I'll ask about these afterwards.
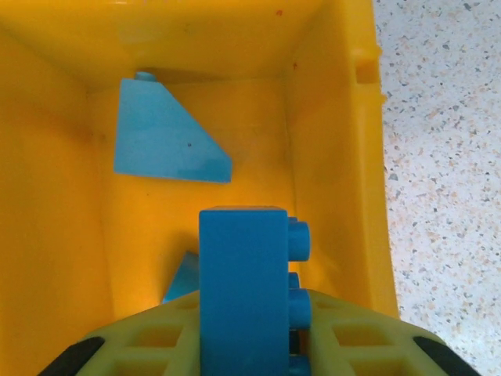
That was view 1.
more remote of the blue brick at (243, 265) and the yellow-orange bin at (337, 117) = the yellow-orange bin
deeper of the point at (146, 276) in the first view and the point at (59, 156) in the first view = the point at (146, 276) in the first view
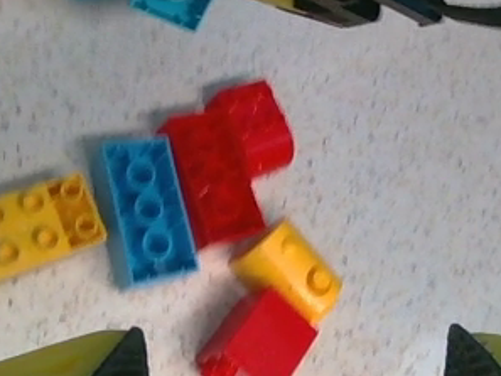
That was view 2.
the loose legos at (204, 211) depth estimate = 0.312 meters
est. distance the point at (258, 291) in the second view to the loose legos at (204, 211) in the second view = 0.044 meters
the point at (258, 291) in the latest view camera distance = 0.311 meters
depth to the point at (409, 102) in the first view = 0.172 meters
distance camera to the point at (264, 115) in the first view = 0.158 meters
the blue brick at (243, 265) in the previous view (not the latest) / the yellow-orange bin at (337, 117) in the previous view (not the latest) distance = 0.061 meters
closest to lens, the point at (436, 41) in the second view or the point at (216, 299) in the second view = the point at (216, 299) in the second view
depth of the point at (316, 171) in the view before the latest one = 0.127 meters
